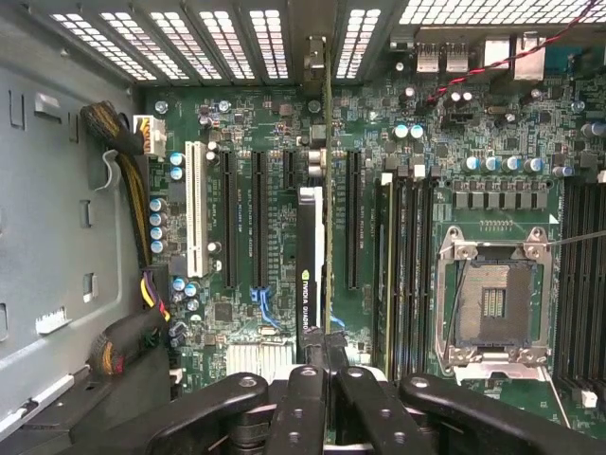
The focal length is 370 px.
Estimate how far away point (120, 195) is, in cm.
22.5
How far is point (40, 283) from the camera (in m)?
0.159
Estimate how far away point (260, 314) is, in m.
0.253
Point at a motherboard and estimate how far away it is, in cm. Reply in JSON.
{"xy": [455, 189], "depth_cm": 24.4}
